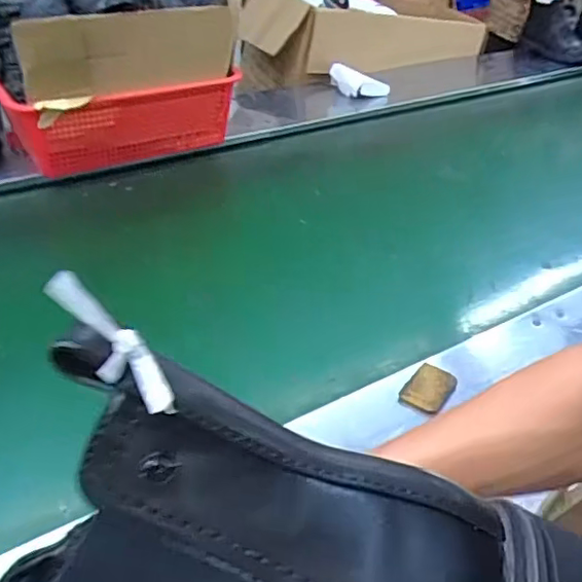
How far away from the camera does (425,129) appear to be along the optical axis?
5.072ft

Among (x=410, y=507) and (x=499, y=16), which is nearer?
(x=410, y=507)

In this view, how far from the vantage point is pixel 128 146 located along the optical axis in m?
1.121

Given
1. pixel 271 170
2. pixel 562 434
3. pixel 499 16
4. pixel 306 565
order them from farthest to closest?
pixel 499 16, pixel 271 170, pixel 562 434, pixel 306 565

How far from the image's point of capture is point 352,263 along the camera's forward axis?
4.837 ft

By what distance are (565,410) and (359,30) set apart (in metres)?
1.432

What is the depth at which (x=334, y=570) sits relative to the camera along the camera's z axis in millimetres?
158

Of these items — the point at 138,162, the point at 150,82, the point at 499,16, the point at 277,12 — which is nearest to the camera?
the point at 150,82

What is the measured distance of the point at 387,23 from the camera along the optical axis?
1.628 meters

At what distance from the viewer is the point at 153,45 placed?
1.001 m

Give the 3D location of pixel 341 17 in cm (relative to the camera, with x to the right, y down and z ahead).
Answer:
(12.8, -68.8, 153.4)

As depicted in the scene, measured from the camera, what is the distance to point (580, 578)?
0.174 metres

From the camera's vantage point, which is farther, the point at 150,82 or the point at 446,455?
the point at 150,82

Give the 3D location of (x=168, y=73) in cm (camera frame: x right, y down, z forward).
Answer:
(-21.2, -37.5, 104.9)

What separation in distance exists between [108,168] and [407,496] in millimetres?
1072

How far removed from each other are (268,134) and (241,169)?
0.113 meters

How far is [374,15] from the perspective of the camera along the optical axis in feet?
5.234

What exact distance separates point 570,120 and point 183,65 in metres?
1.199

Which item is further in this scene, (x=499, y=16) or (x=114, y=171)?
(x=499, y=16)

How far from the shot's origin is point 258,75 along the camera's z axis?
63.04 inches

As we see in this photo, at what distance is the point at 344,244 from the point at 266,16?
23.79 inches

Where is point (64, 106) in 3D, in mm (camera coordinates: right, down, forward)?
(-371, -302, 996)

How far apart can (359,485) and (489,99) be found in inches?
66.99
